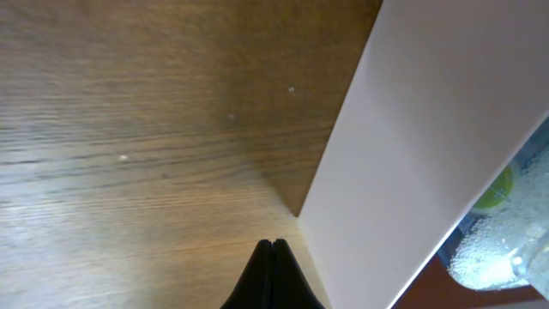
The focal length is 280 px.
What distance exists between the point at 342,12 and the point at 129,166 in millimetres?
140

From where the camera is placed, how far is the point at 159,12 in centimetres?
12.0

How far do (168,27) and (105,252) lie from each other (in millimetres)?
155

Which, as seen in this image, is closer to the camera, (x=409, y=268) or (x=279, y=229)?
(x=409, y=268)

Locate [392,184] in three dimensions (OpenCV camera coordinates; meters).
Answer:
(0.049, 0.012, 0.117)

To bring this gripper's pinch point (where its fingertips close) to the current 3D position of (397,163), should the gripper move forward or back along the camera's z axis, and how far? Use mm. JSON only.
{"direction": "forward", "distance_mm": 20}

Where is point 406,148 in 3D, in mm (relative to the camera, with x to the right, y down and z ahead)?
(53, -3, 111)

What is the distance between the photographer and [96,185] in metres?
0.159

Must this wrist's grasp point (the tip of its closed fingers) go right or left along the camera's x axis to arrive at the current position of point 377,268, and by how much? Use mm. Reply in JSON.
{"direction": "right", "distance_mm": 46}

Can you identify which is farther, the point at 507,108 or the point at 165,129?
the point at 165,129

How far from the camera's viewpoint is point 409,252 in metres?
0.105

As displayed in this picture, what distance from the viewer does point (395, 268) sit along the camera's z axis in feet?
0.365

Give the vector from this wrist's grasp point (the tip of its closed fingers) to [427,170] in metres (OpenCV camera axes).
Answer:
(0.056, -0.028, 0.005)

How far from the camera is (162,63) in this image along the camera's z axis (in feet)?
0.430

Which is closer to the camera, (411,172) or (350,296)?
(411,172)

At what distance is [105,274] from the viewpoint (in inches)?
7.85

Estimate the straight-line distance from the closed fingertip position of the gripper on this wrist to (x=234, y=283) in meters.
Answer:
0.167

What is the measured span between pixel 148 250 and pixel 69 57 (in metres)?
0.133

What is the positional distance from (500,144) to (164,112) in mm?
140

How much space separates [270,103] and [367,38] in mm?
62

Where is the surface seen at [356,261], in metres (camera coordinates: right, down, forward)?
(0.040, 0.052, 0.136)

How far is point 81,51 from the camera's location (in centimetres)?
12.1

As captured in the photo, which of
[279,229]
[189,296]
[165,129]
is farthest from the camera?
[189,296]

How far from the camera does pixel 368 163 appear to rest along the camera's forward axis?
134 millimetres

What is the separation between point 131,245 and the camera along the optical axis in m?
0.190

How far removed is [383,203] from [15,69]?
0.170m

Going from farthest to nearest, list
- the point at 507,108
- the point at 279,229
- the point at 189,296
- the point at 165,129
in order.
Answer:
the point at 189,296 > the point at 279,229 > the point at 165,129 > the point at 507,108
